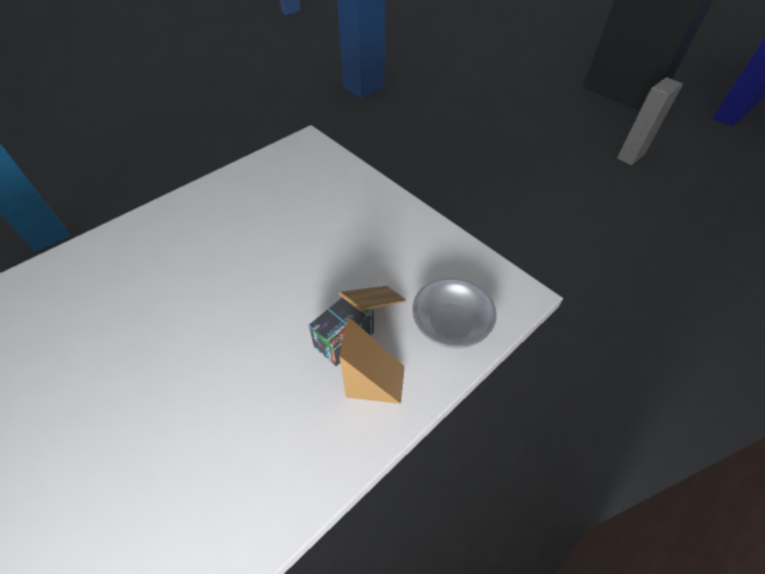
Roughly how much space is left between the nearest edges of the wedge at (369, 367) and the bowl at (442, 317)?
0.053 m
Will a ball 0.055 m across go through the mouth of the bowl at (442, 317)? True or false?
True
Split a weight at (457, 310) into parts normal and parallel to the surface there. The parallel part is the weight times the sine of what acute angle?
2°
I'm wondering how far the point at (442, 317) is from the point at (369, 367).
0.177 m
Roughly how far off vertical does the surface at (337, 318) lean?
90°
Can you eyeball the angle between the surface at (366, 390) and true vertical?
0°
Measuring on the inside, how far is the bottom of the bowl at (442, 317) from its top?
0.030 m
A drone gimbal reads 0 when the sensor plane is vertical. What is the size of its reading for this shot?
52°
